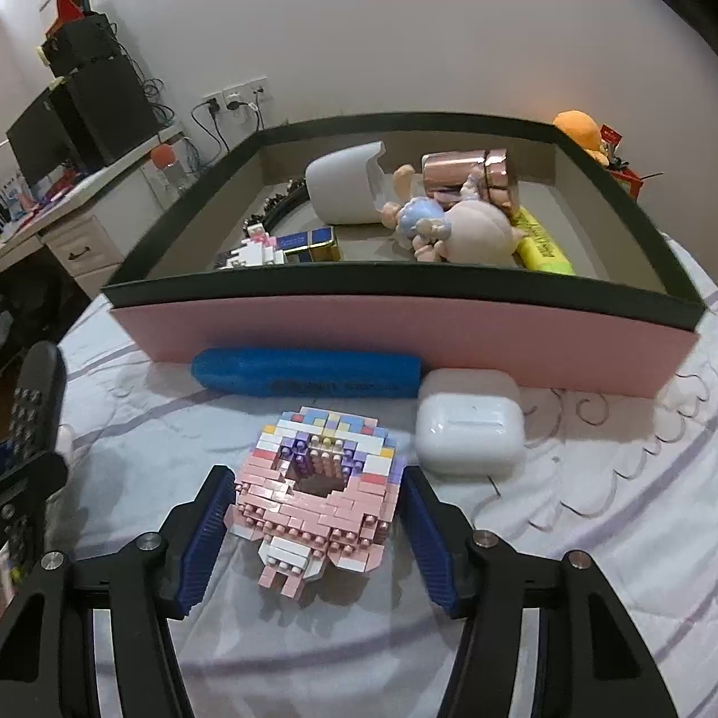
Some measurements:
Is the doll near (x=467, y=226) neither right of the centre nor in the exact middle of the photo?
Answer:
no
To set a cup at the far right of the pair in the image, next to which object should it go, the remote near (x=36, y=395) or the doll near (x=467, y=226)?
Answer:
the doll
